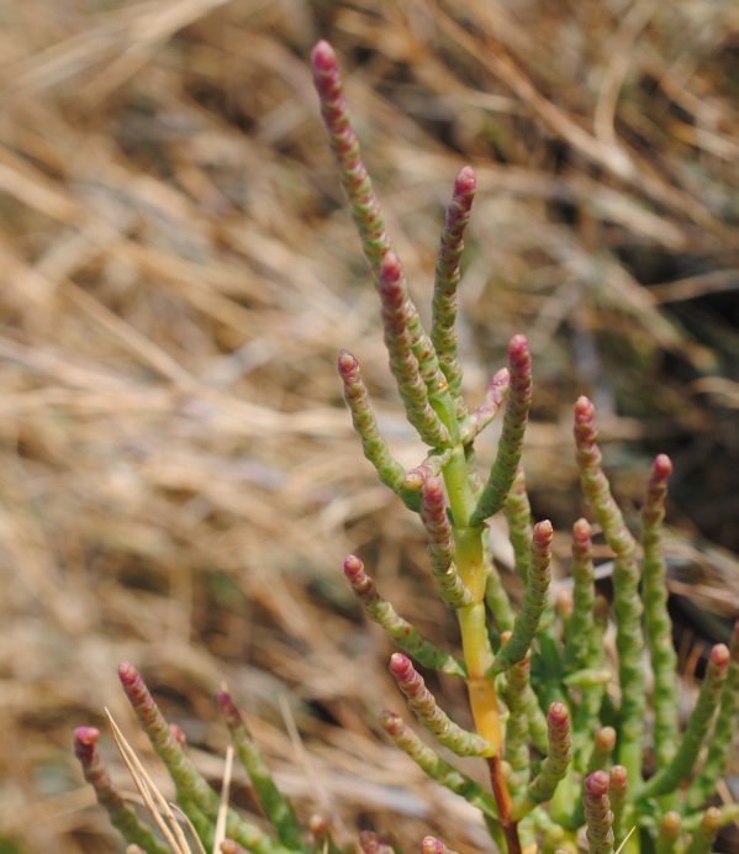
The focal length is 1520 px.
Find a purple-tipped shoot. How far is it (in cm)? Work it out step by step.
Pixel: (507, 433)
Opposite edges: (483, 522), (524, 339)
Apparent size = √((524 − 483)² + (522 − 339)²) = 188 px
Physical size ≈ 2.7 cm
Depth = focal length × physical size ÷ apparent size = 1520 × 2.7 ÷ 188 = 21.8 cm
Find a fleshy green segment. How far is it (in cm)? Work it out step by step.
Pixel: (619, 590)
Opposite edges: (586, 397), (638, 786)
Apparent size = √((638 − 586)² + (786 − 397)²) = 392 px
Physical size ≈ 6.7 cm
Depth = focal length × physical size ÷ apparent size = 1520 × 6.7 ÷ 392 = 26.0 cm
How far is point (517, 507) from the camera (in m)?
0.256
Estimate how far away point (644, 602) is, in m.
0.267
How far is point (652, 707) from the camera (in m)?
0.276
